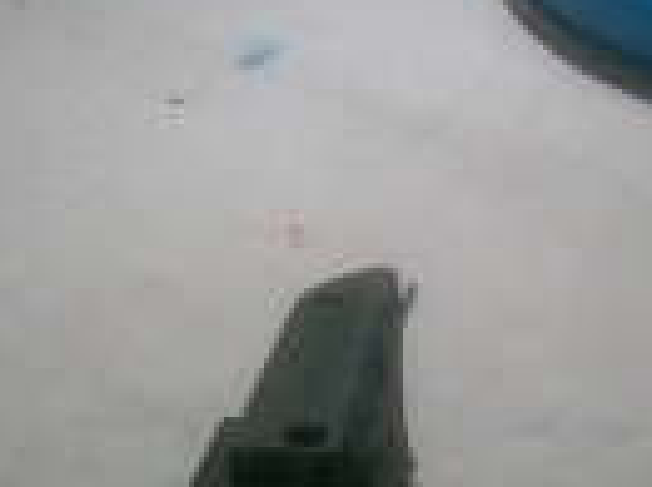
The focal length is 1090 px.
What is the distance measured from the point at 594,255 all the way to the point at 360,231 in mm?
41

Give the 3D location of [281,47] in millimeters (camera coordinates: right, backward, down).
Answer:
(-8, -241, -42)

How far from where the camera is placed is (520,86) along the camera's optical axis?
0.735ft

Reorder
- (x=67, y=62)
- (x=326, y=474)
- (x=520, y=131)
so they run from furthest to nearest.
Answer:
(x=67, y=62)
(x=520, y=131)
(x=326, y=474)

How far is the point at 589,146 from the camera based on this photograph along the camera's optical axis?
206 millimetres

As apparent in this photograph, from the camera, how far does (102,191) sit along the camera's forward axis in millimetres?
205

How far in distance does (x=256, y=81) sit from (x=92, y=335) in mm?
76

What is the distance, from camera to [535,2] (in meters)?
0.243

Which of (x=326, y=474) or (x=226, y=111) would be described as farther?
(x=226, y=111)

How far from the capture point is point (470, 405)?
0.520 feet

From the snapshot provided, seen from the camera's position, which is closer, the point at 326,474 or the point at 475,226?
the point at 326,474

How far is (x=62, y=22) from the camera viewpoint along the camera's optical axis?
10.02 inches

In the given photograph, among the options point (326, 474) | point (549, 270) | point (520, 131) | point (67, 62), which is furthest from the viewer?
point (67, 62)

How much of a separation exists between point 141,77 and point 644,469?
0.138 m

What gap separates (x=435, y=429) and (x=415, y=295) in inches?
1.16

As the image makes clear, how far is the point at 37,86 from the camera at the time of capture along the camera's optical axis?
23.4cm

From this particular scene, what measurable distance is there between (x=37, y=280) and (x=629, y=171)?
0.107 meters

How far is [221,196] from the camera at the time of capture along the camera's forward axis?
202 millimetres

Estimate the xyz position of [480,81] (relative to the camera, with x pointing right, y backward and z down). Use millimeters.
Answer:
(33, -226, -34)

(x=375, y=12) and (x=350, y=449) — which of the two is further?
(x=375, y=12)

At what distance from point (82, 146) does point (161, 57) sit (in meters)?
0.034

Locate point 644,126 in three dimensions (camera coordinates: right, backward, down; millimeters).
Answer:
(63, -210, -23)

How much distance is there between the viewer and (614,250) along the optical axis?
182 millimetres
